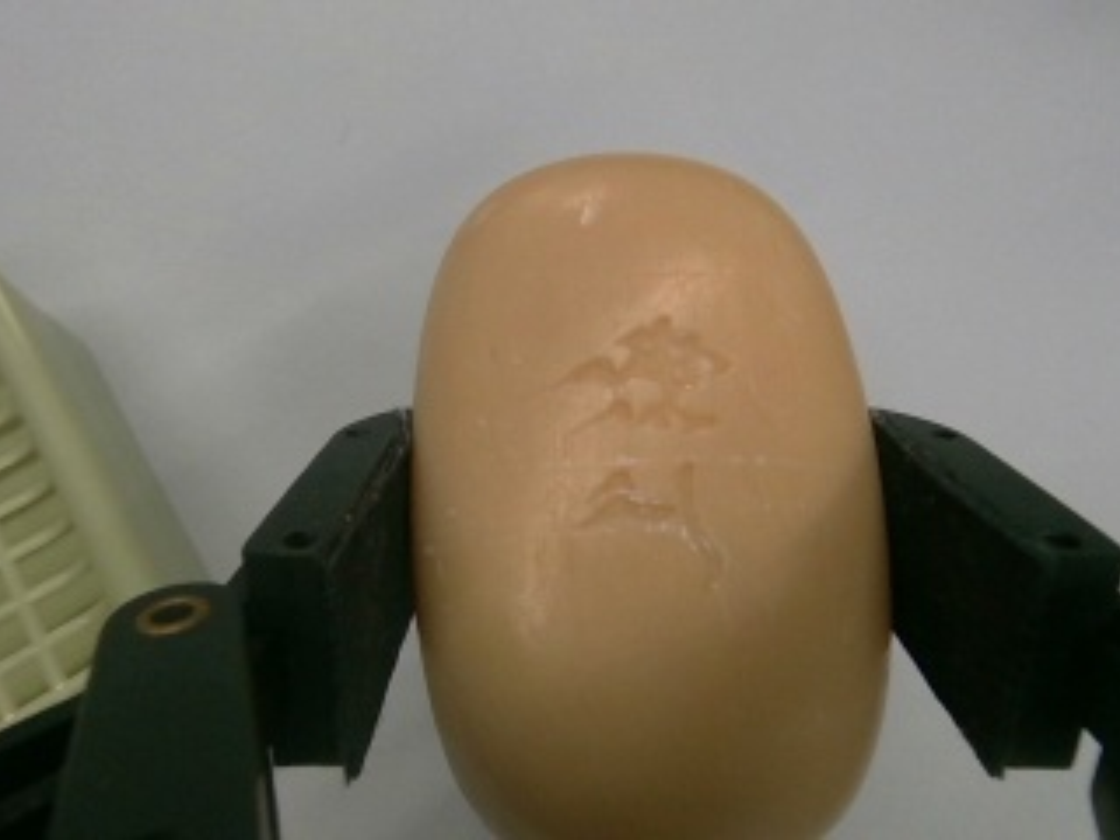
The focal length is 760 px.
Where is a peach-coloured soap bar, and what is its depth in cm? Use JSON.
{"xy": [656, 575], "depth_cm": 7.4}
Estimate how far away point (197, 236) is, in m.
0.19
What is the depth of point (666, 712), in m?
0.07
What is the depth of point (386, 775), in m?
0.14
